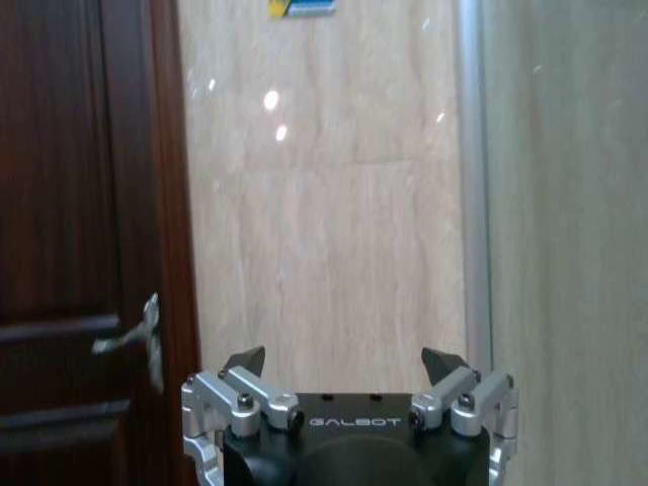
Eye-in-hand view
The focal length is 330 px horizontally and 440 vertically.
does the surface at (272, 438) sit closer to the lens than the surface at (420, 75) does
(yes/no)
yes
